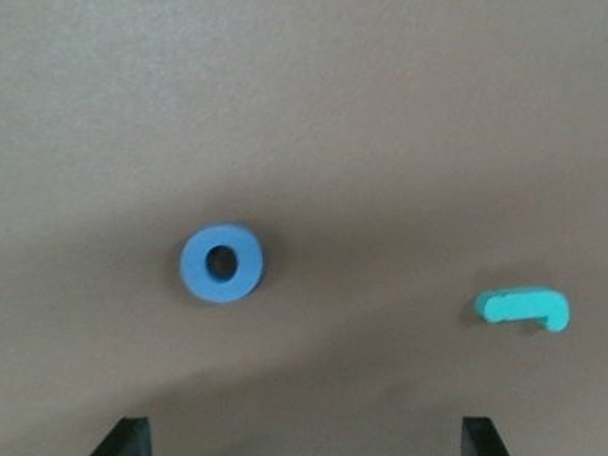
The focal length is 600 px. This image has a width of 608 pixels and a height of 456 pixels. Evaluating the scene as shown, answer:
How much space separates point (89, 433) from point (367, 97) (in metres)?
0.141

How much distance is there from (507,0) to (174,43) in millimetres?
112

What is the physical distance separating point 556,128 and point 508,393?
9.9cm

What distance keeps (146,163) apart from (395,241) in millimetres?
85

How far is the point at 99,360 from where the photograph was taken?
0.194 meters

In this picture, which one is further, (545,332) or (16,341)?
(545,332)

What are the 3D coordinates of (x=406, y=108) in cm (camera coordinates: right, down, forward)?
(3.4, -4.0, 19.7)

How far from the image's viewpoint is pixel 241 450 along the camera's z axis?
0.671 feet

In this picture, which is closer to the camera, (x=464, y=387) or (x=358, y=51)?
(x=358, y=51)

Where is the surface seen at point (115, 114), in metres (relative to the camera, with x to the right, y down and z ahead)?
(-0.057, -0.035, 0.184)

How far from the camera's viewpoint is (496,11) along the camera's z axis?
19.6 centimetres

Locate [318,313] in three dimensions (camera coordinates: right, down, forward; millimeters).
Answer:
(5, 29, 202)

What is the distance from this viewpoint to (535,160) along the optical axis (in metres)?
0.206

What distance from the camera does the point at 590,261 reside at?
0.703ft

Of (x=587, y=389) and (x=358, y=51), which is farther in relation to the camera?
(x=587, y=389)

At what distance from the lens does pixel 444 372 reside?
0.694 ft

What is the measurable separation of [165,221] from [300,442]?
0.291 ft

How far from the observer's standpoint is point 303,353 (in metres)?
0.203

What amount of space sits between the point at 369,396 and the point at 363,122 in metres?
0.095

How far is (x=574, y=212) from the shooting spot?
210mm

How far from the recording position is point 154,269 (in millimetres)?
192
